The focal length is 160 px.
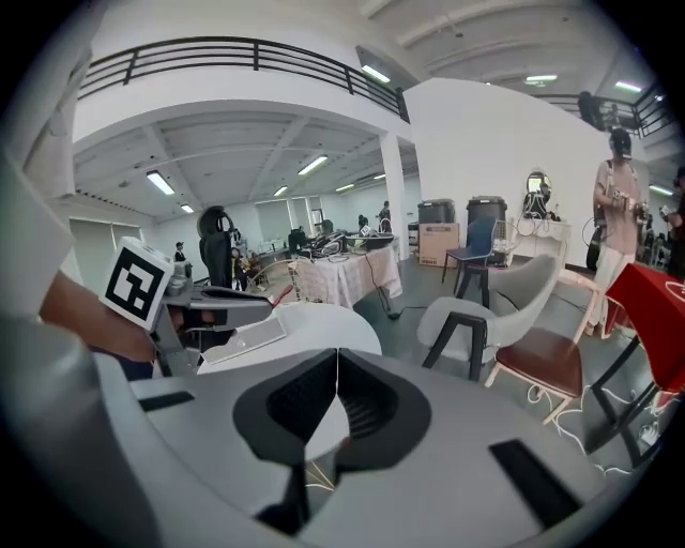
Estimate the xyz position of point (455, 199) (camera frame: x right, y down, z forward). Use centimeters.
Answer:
(216.1, -135.1, 253.3)

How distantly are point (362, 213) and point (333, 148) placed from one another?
2320 mm

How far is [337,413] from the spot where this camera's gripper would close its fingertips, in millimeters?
212

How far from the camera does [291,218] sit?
200.73 inches

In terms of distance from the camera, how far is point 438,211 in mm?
2286

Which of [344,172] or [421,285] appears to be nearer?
[421,285]

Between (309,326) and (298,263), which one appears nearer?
(309,326)

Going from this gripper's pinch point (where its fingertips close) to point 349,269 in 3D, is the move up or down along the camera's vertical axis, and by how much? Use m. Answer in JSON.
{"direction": "up", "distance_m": 0.067}

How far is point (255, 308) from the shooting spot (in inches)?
7.30

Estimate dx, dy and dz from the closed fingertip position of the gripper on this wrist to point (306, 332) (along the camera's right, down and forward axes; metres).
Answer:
(-0.089, 0.120, 0.330)

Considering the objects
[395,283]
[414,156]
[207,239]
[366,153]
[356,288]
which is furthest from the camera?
[414,156]

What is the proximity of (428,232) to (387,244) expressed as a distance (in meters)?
1.48

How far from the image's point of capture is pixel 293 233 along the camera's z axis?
4.86 m

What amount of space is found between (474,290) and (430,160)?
2669mm

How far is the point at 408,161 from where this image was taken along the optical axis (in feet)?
13.59

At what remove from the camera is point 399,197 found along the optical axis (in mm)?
2549

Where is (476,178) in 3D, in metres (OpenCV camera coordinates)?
(2.380, -1.628, 2.102)

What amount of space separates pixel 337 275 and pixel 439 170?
10.442 feet

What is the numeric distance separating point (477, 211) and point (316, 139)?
306.0cm

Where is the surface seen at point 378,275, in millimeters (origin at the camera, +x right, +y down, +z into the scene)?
(298, 34, 1259)

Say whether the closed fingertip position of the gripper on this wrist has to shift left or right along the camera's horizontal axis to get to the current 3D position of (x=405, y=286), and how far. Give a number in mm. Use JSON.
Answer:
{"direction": "right", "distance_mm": 837}

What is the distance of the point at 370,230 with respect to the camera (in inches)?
53.45

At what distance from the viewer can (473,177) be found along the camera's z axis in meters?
2.14

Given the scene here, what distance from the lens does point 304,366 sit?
80 millimetres

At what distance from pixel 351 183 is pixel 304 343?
5.14m

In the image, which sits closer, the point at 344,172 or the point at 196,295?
the point at 196,295

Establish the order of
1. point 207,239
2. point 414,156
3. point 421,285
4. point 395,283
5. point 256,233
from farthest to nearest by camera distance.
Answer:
1. point 256,233
2. point 414,156
3. point 421,285
4. point 395,283
5. point 207,239
